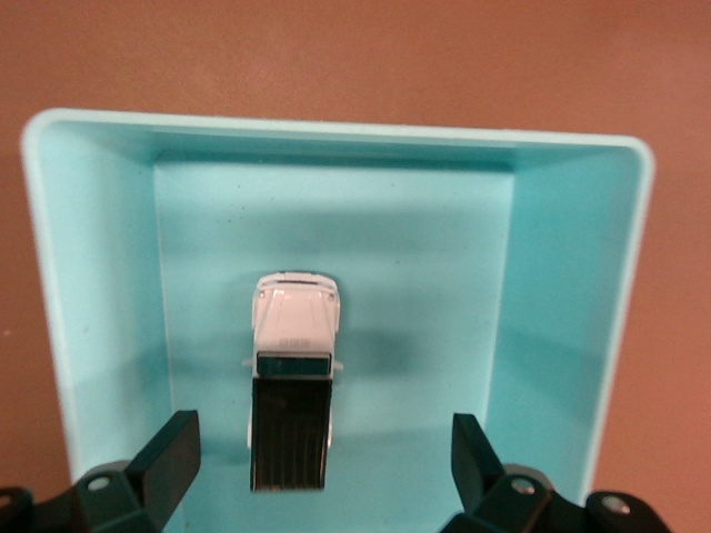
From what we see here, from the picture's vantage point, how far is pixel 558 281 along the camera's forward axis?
0.763 feet

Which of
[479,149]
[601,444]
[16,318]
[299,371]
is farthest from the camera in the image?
[601,444]

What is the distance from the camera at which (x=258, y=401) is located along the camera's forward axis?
22.8cm

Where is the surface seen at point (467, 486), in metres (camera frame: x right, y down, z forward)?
(0.032, 0.065, 0.127)

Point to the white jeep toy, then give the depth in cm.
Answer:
(294, 379), 23.0 cm

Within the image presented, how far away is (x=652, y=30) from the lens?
26.3cm

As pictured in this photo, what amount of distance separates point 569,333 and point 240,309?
19.0 cm

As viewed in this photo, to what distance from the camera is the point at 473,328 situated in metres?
0.295

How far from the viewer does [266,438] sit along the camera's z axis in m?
0.230

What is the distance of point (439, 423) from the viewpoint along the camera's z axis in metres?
0.310

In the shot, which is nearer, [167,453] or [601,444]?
[167,453]

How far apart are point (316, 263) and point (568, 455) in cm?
17.6

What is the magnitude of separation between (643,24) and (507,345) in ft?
0.710

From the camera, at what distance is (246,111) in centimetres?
24.3

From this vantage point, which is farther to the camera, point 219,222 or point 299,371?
point 219,222

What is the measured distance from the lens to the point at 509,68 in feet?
0.843

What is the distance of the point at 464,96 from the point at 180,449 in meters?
0.235

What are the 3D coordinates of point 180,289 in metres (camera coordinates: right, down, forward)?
(-0.109, 0.013, 0.262)
